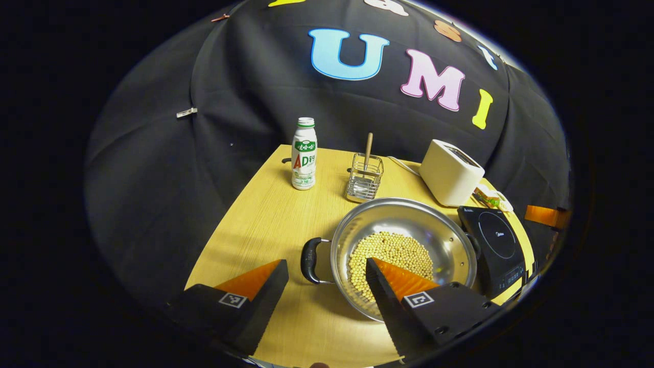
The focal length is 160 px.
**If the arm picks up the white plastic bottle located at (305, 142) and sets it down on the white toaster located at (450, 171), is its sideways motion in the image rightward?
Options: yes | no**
yes

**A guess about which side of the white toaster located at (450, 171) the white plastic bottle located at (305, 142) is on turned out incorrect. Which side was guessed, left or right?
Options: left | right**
right

